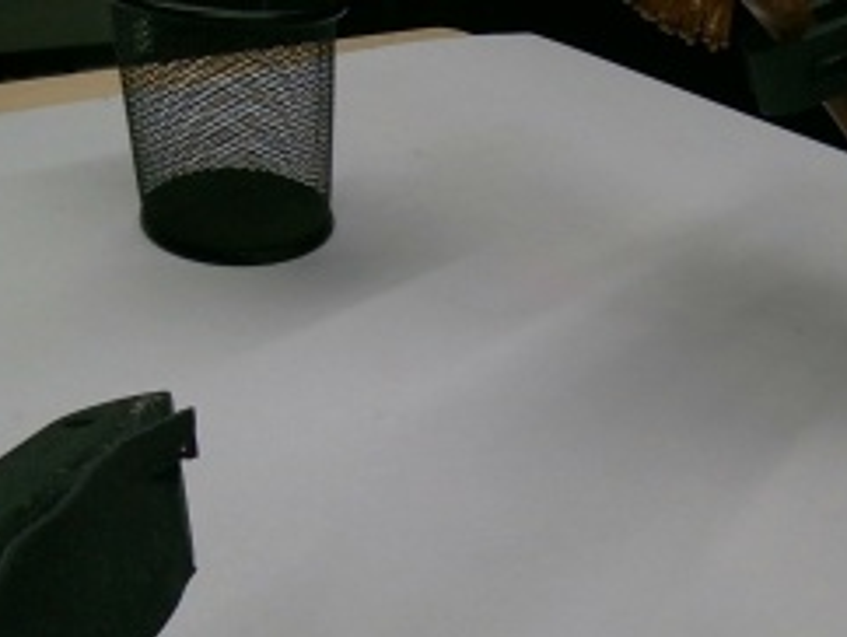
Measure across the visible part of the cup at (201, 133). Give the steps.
Actual size ≈ 7.6 cm
Edges: (131, 133), (330, 133)
Size in the image = 330 − 131 = 199 px
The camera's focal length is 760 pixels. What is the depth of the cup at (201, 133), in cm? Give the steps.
Depth = focal length × actual size ÷ size in the image = 760 × 7.6 ÷ 199 = 29.0 cm
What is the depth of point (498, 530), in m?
0.23
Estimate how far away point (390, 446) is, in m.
0.25
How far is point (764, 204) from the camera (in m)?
0.46
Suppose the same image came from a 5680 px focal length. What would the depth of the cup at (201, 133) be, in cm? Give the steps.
Depth = focal length × actual size ÷ size in the image = 5680 × 7.6 ÷ 199 = 216.9 cm
